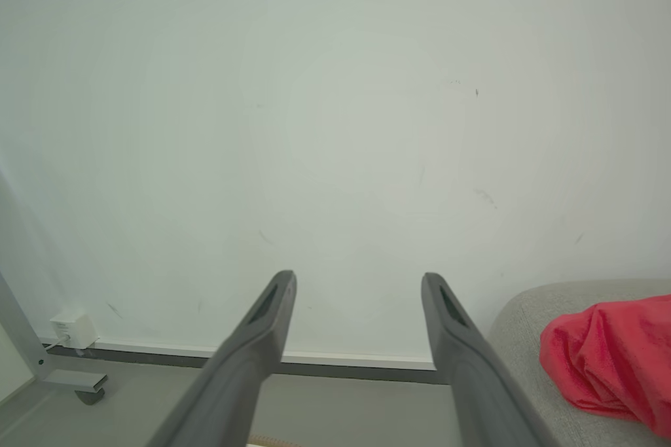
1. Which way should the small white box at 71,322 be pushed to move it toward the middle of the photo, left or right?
right
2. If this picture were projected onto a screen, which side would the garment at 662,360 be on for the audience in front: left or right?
right
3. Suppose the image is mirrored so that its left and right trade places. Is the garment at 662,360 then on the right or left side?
left
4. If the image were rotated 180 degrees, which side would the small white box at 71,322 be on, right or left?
right
